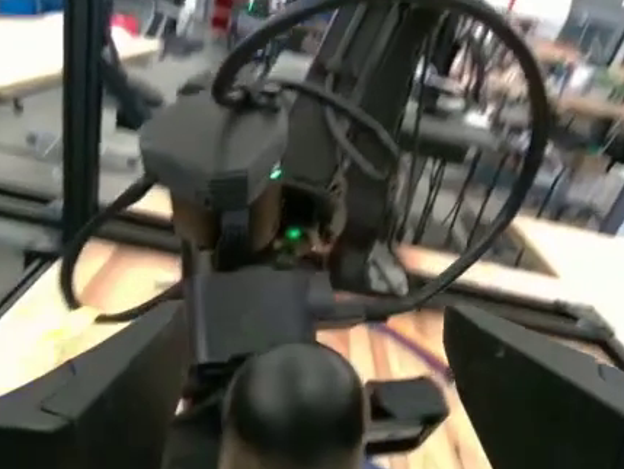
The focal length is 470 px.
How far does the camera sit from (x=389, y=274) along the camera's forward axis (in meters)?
0.66

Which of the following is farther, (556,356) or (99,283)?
(99,283)

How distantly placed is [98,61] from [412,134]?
57.1cm

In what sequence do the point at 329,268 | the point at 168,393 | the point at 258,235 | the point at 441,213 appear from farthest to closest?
the point at 441,213 > the point at 329,268 > the point at 258,235 > the point at 168,393

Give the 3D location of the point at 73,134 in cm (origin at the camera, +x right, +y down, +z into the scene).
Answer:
(-28.4, -11.9, 53.8)

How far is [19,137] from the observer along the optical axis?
284.6 centimetres

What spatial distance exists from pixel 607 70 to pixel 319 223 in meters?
2.95

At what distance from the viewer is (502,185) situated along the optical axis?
3000 millimetres

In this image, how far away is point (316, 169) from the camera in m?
0.30

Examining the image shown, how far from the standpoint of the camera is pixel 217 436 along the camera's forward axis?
18.3cm

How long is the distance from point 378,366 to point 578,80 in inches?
106.55

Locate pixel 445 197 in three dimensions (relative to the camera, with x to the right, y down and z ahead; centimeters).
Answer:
(81.7, -22.7, 297.0)

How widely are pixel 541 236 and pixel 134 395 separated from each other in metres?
1.17

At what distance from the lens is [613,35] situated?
12.040 feet

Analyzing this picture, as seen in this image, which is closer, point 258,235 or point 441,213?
point 258,235

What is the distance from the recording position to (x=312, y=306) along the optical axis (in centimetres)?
18.6

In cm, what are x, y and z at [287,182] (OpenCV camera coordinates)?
(-1.5, -3.1, 28.4)

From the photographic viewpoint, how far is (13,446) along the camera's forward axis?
0.04 metres

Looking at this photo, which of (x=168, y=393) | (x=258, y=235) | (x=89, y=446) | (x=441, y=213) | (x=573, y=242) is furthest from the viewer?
(x=441, y=213)

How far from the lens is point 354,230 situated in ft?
1.98

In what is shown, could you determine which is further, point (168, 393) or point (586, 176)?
point (586, 176)

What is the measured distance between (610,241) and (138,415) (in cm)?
133.8

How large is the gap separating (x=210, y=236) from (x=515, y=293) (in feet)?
2.04
